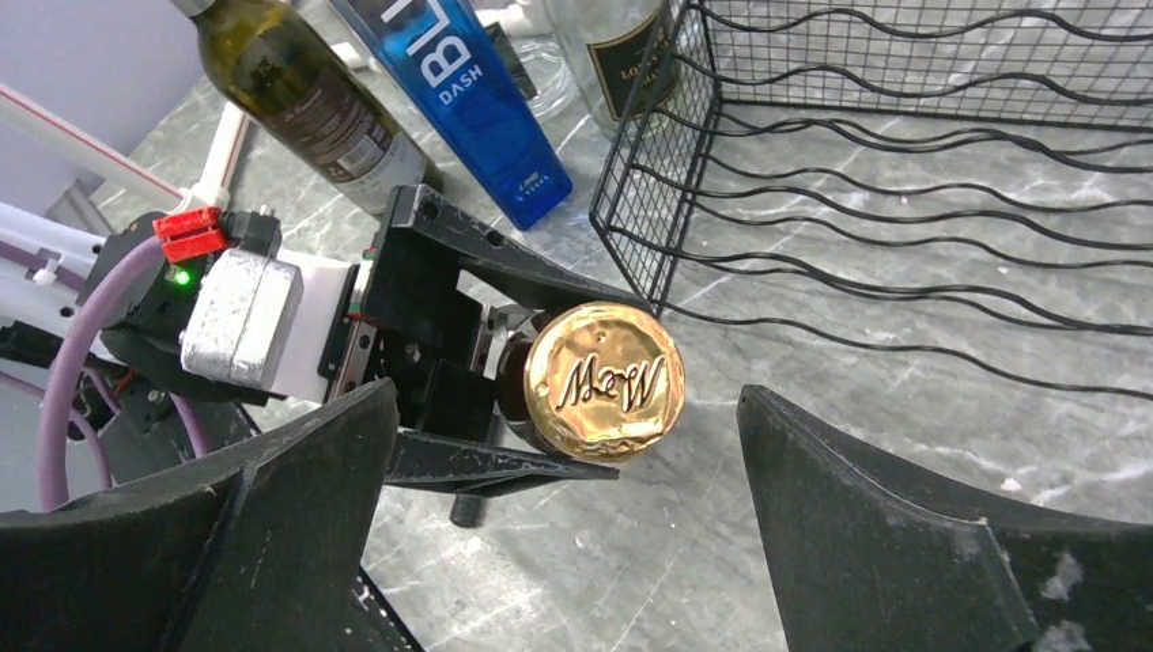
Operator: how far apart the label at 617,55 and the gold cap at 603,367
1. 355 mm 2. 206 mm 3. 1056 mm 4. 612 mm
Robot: 1.
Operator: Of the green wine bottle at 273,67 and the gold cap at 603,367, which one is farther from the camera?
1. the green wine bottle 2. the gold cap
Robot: 1.
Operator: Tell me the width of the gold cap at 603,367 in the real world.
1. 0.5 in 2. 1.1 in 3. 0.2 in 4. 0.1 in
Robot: 2.
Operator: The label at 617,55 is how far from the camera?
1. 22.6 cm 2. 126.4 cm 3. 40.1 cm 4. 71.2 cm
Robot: 3.
